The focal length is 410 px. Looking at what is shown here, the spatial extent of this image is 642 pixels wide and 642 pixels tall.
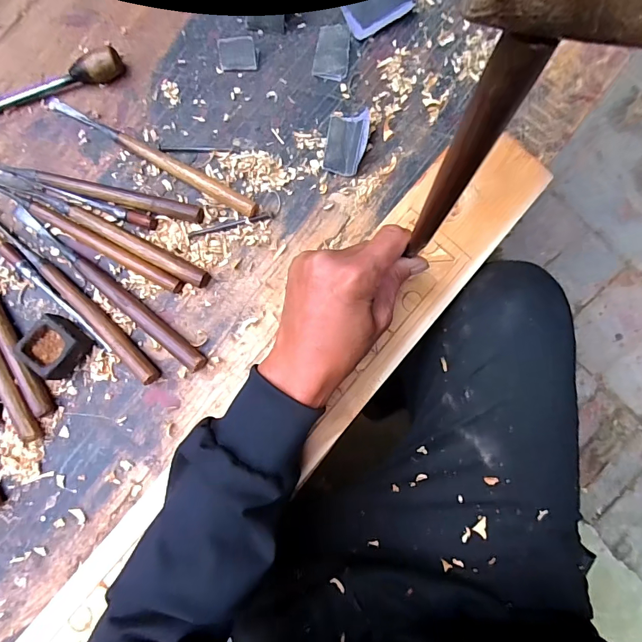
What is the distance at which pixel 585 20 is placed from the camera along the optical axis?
0.361ft

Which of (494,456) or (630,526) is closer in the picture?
(494,456)

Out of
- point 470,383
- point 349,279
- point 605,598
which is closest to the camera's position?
point 349,279

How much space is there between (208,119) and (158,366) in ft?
0.865

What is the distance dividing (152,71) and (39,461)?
0.415 m

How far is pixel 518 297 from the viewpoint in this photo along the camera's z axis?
1.147 feet

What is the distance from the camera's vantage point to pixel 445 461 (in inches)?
16.20

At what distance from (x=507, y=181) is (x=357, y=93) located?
7.18 inches

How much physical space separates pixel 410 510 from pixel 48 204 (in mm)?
490

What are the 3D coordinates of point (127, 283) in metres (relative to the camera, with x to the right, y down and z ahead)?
(-0.194, -0.037, 0.410)

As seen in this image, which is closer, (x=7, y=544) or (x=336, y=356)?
(x=336, y=356)

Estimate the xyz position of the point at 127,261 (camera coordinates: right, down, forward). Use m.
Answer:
(-0.192, -0.059, 0.405)

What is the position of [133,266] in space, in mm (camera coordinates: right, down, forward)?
(-186, -54, 404)

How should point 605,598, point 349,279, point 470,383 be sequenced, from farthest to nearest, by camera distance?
point 605,598
point 470,383
point 349,279

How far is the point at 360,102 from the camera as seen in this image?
432 mm

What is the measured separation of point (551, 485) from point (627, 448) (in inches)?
24.12

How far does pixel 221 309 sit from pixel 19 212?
0.231 metres

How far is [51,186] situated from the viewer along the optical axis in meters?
0.420

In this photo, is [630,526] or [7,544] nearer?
[7,544]

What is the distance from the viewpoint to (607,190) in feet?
2.934

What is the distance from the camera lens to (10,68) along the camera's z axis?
1.429ft

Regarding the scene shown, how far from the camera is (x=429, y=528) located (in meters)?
0.421

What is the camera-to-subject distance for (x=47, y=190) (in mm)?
419
